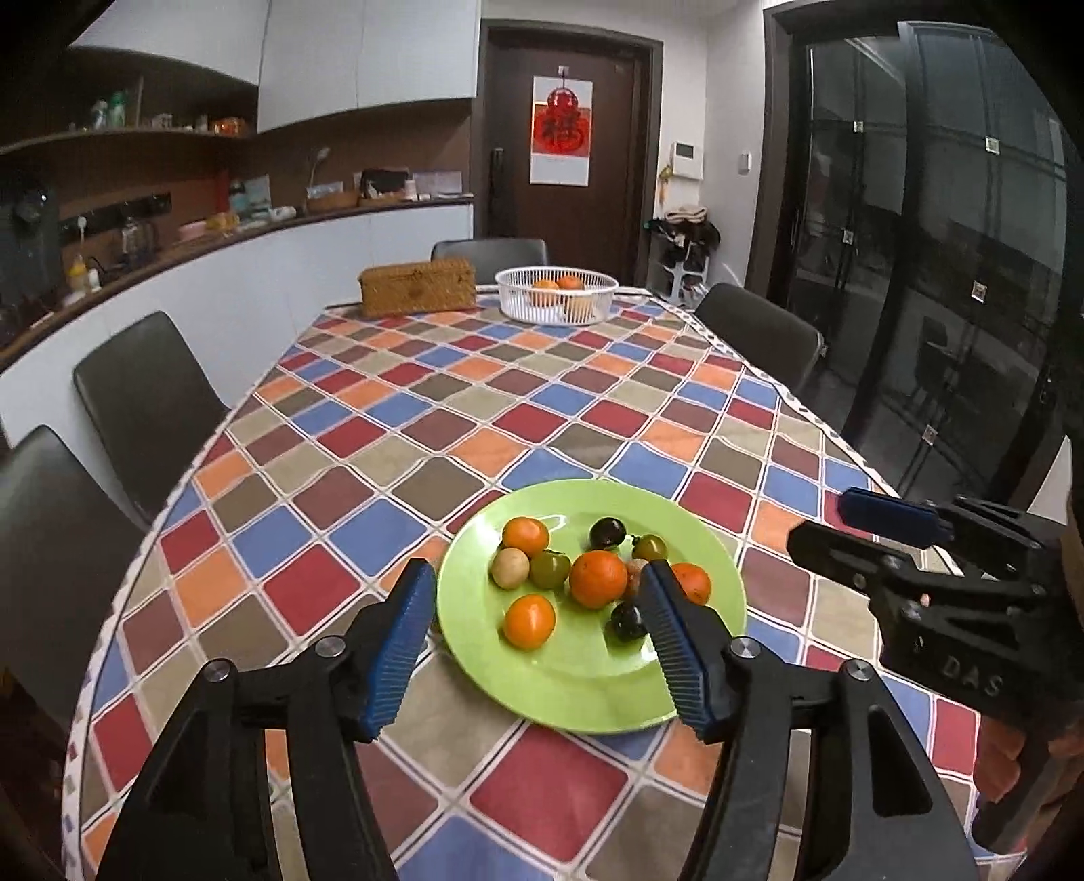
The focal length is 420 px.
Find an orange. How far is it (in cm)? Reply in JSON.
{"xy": [528, 625], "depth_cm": 24.1}
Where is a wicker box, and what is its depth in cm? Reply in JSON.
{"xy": [438, 286], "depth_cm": 82.2}
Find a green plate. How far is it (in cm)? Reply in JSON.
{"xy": [589, 683], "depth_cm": 22.8}
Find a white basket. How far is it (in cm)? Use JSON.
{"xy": [528, 304], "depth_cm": 78.6}
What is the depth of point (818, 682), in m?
0.066
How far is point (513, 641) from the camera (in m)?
0.241
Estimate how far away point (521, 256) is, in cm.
116.8
